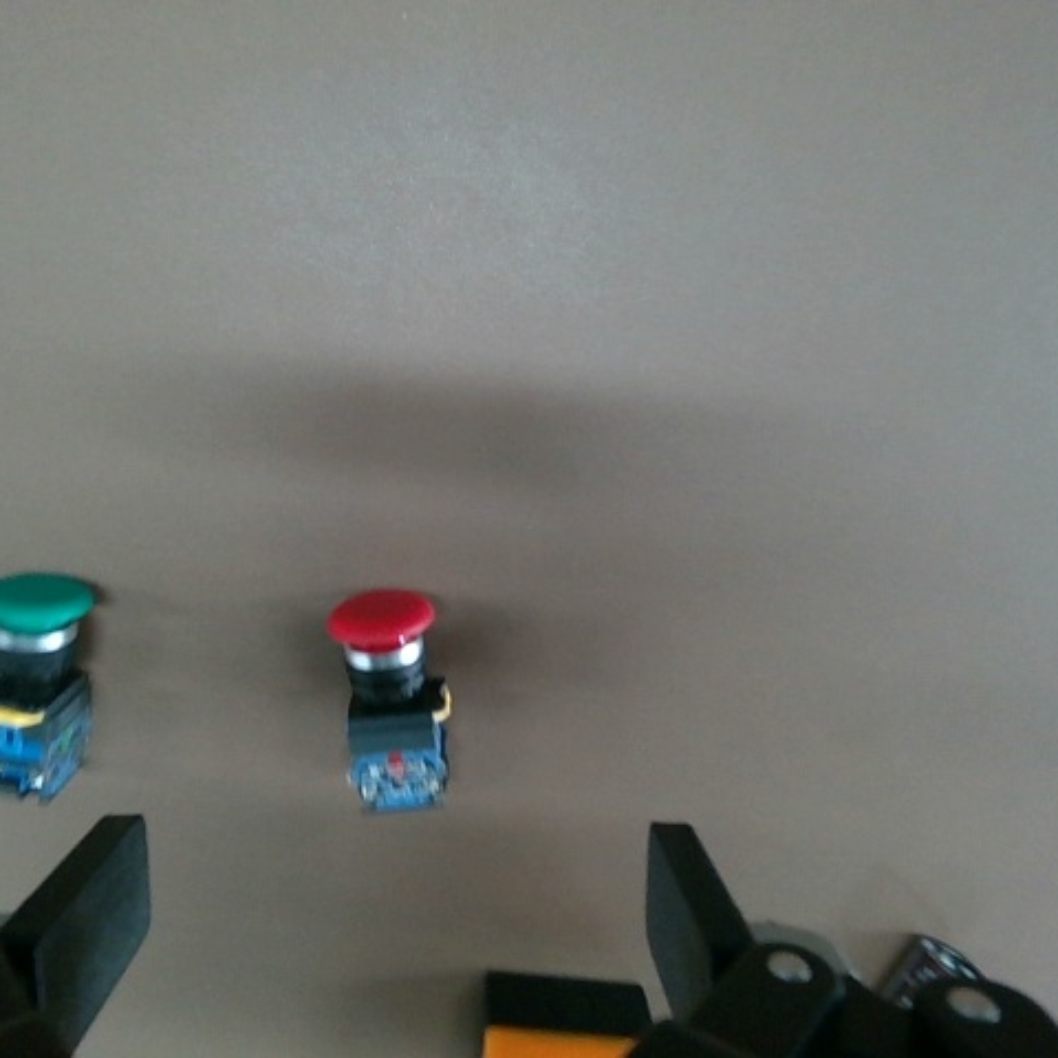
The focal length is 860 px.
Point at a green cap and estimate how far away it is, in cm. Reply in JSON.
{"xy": [31, 605], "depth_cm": 29.5}
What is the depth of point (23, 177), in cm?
28.6
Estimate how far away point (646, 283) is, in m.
0.295
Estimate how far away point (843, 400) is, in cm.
30.5
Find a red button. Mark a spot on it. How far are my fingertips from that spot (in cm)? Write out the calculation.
Where the fingertips would meet: pixel (405, 842), depth ~ 16.4 cm
Red button: pixel (384, 618), depth ~ 30.3 cm
Ahead = object depth - fingertip depth = 30.3 - 16.4 = 13.9 cm
Right of the fingertips ~ -1.7 cm
Down from the fingertips ~ -2.9 cm
Straight-line distance = sqrt(ahead**2 + right**2 + down**2) = sqrt(13.9**2 + (-1.7)**2 + (-2.9)**2) = 14.3 cm
